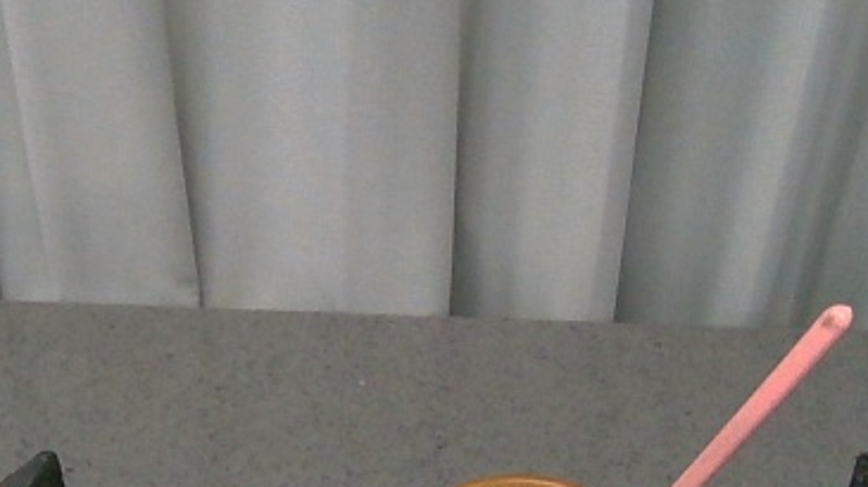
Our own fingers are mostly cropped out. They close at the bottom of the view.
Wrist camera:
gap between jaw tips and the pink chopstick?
My estimate: 187 mm.
